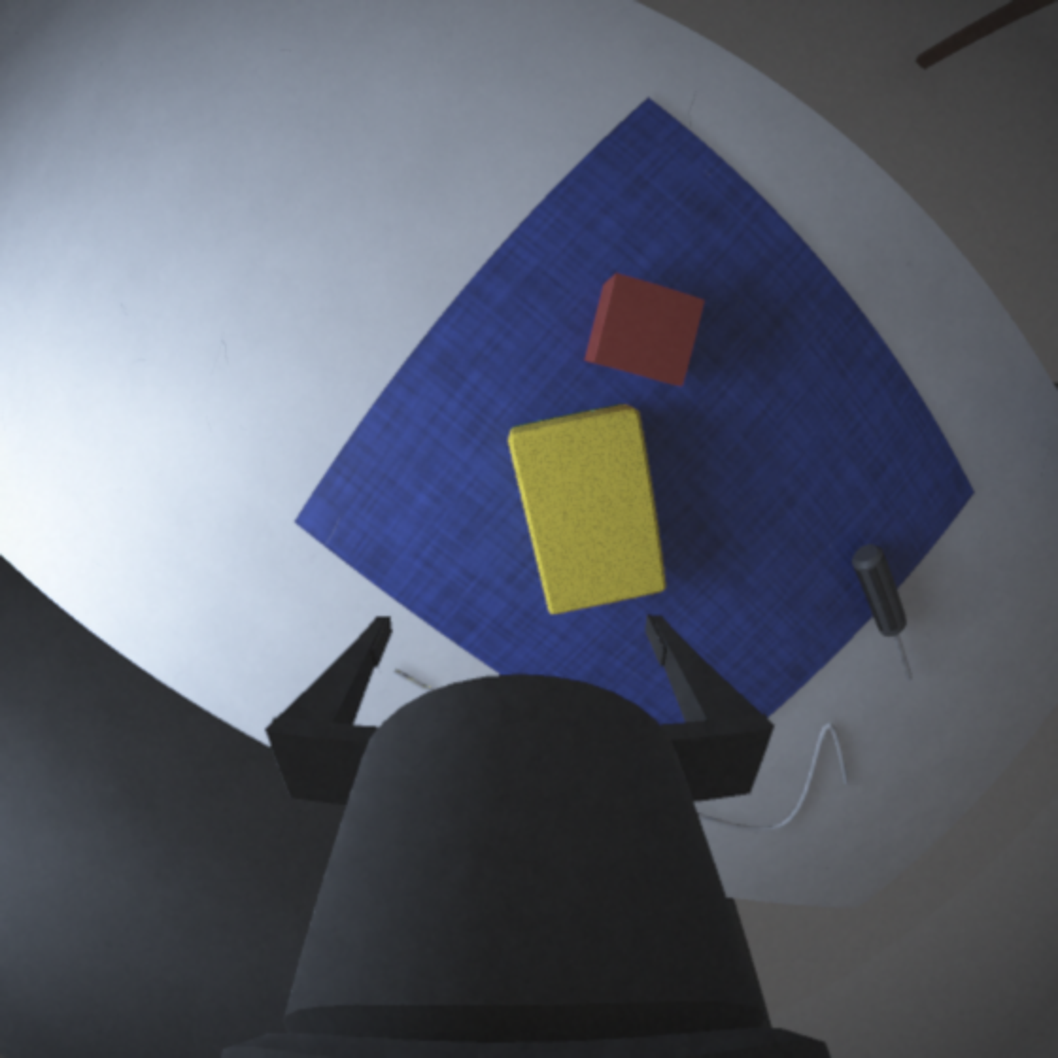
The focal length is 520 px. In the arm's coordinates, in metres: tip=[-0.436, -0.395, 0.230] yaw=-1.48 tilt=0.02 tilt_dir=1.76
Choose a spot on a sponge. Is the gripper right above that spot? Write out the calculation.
Sponge: at (590, 507)
Spot straight below the gripper: (524, 500)
Gap right in the picture ≈ 0.034 m
Gap up in the picture ≈ 0.006 m
Picture right, in the arm's axes = (cos(yaw), sin(yaw)) = (cos(-1.48), sin(-1.48)) = (0.091, -0.996)
Picture up, in the arm's axes = (-sin(yaw), cos(yaw)) = (0.996, 0.091)
Move = gap right * picture right + gap up * picture up = 0.034 * (0.091, -0.996) + 0.006 * (0.996, 0.091) = (0.009, -0.033) m
Target = tip + move = (-0.436, -0.395) + (0.009, -0.033) = (-0.427, -0.428) m
Distance to move = sqrt(0.009^2 + (-0.033)^2) = 0.034 m
Lined up (within 0.02 m)? 0.034 >= 0.02, so no
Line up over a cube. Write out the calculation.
Cube: at (645, 329)
Spot straight below the gripper: (524, 500)
Gap right in the picture ≈ 0.055 m
Gap up in the picture ≈ 0.092 m
Picture right, in the arm's axes = (cos(yaw), sin(yaw)) = (cos(-1.48), sin(-1.48)) = (0.091, -0.996)
Picture up, in the arm's axes = (-sin(yaw), cos(yaw)) = (0.996, 0.091)
Move = gap right * picture right + gap up * picture up = 0.055 * (0.091, -0.996) + 0.092 * (0.996, 0.091) = (0.097, -0.046) m
Target = tip + move = (-0.436, -0.395) + (0.097, -0.046) = (-0.339, -0.441) m
Distance to move = sqrt(0.097^2 + (-0.046)^2) = 0.107 m
Already lined up (within 0.02 m)? 0.107 >= 0.02, so no
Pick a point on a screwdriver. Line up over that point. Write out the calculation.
Screwdriver: at (881, 596)
Spot straight below the gripper: (524, 500)
Gap right in the picture ≈ 0.233 m
Gap up in the picture ≈ -0.054 m
Picture right, in the arm's axes = (cos(yaw), sin(yaw)) = (cos(-1.48), sin(-1.48)) = (0.091, -0.996)
Picture up, in the arm's axes = (-sin(yaw), cos(yaw)) = (0.996, 0.091)
Move = gap right * picture right + gap up * picture up = 0.233 * (0.091, -0.996) + (-0.054) * (0.996, 0.091) = (-0.033, -0.237) m
Target = tip + move = (-0.436, -0.395) + (-0.033, -0.237) = (-0.469, -0.632) m
Distance to move = sqrt((-0.033)^2 + (-0.237)^2) = 0.239 m
Already lined up (within 0.02 m)? 0.239 >= 0.02, so no
